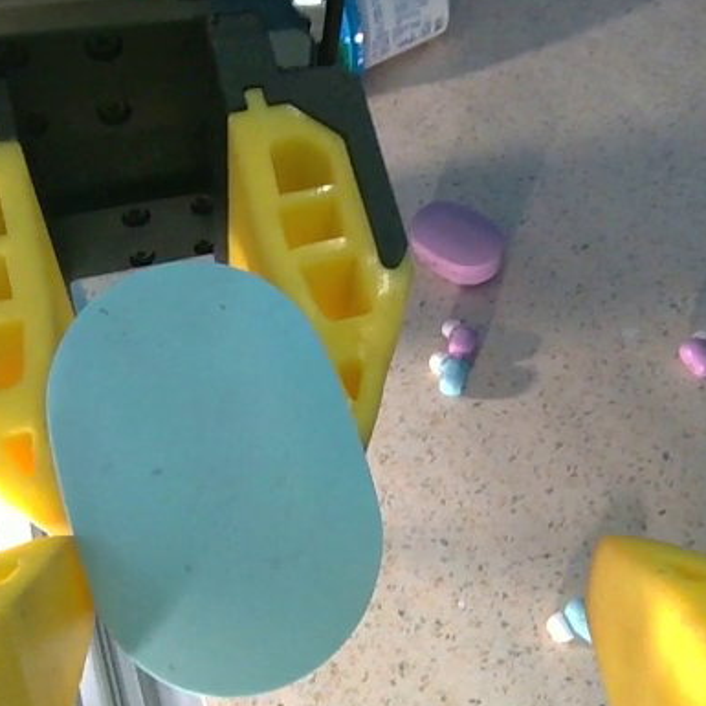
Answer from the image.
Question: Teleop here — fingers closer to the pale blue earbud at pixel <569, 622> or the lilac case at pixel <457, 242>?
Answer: the pale blue earbud

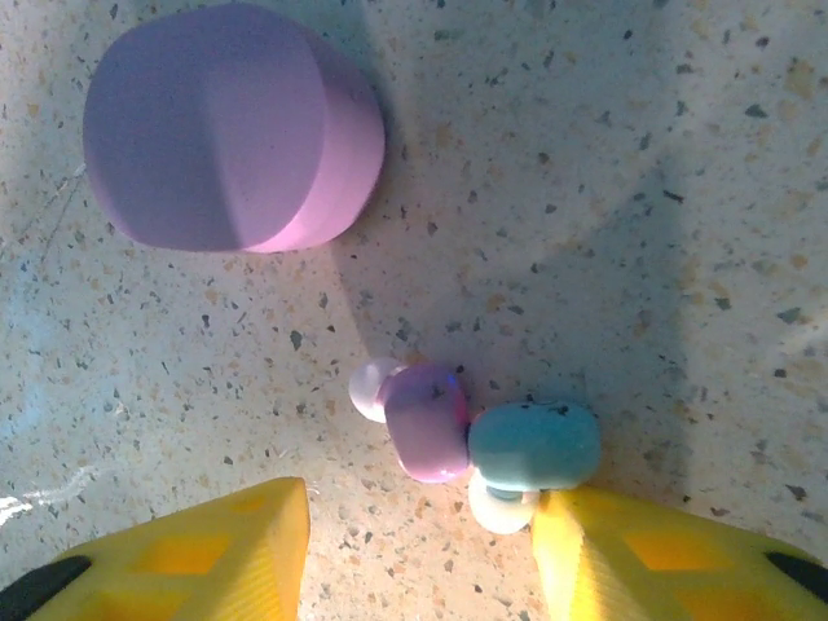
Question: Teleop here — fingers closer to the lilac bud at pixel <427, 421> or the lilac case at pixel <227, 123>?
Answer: the lilac bud

